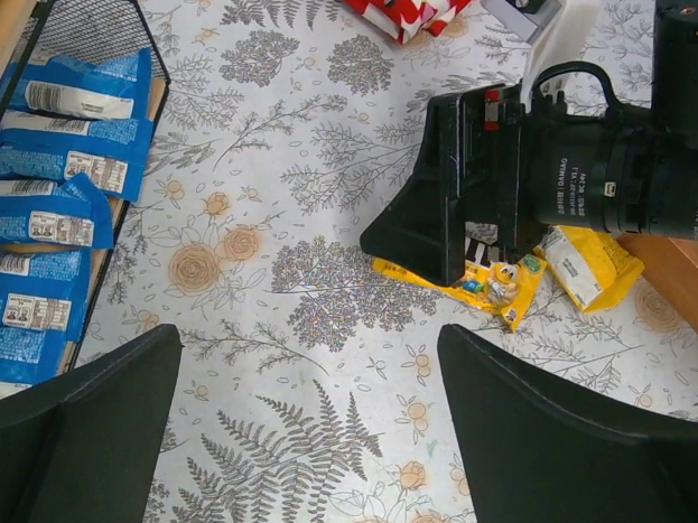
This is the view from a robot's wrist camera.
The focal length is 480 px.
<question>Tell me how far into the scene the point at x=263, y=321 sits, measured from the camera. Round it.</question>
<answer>approx. 0.36 metres</answer>
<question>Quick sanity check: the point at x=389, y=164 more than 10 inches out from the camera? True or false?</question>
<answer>true</answer>
